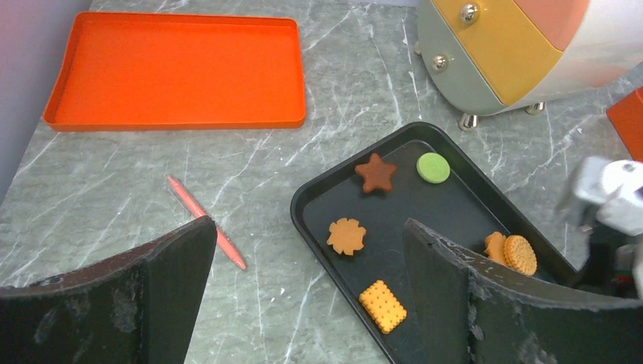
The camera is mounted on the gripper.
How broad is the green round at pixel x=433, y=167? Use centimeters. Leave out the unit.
4.4

